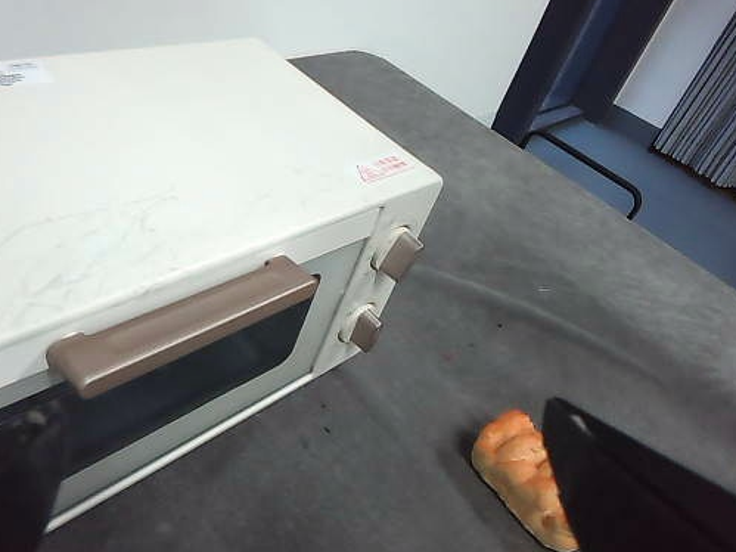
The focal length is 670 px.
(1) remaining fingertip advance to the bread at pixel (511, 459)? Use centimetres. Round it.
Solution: 32 centimetres
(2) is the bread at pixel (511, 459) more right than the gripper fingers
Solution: Yes
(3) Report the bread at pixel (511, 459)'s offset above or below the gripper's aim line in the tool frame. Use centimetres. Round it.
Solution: Down: 25 centimetres
